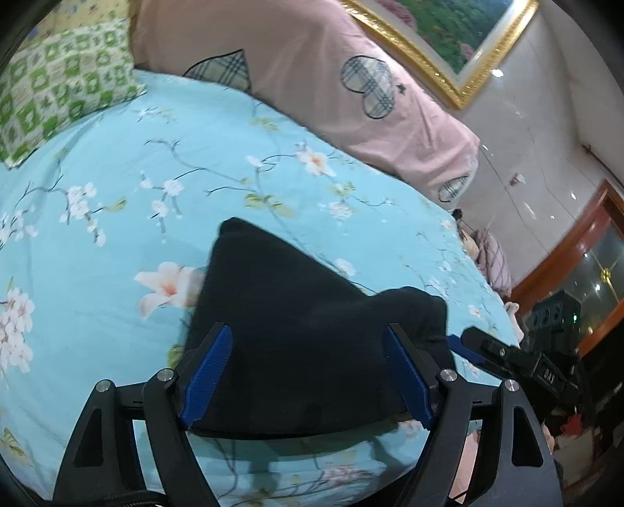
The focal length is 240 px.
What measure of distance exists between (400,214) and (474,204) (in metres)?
1.096

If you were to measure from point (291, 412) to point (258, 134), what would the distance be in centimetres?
49.7

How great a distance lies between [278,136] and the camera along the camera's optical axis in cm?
48.7

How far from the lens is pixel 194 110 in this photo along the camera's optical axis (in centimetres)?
37.9

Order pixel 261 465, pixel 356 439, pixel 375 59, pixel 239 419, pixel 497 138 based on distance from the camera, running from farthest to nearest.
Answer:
pixel 497 138
pixel 375 59
pixel 356 439
pixel 261 465
pixel 239 419

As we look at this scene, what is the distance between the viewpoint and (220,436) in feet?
0.437

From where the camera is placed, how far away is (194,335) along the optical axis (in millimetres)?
135

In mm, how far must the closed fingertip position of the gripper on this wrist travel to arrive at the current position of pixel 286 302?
34

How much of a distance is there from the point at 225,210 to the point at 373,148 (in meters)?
0.551

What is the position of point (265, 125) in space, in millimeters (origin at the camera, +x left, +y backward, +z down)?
(95, -479, -308)

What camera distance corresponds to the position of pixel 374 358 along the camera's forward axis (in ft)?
0.528

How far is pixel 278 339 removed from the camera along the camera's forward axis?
14.3 cm

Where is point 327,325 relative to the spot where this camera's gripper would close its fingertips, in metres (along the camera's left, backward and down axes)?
(-0.014, -0.028, 0.009)

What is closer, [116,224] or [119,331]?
[119,331]

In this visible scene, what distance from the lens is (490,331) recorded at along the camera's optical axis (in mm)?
445

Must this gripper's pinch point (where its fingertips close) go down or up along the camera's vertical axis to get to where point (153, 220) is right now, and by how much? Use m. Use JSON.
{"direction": "up", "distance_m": 0.079}

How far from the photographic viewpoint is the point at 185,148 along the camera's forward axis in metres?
0.310

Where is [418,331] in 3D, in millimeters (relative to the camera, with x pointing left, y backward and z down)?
(-103, -199, 64)

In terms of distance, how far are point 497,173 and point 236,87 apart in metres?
1.475

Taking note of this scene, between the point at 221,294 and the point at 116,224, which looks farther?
the point at 116,224

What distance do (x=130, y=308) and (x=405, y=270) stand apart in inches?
16.29

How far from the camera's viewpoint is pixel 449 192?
0.849 metres

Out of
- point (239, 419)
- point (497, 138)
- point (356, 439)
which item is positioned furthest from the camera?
point (497, 138)

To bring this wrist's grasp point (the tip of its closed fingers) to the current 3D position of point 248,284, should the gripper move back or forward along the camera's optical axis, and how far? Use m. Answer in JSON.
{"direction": "forward", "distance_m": 0.030}

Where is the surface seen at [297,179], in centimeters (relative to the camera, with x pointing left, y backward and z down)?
(1.8, -43.4, -15.3)

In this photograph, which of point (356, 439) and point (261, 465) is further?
point (356, 439)

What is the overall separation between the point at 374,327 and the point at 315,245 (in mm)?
189
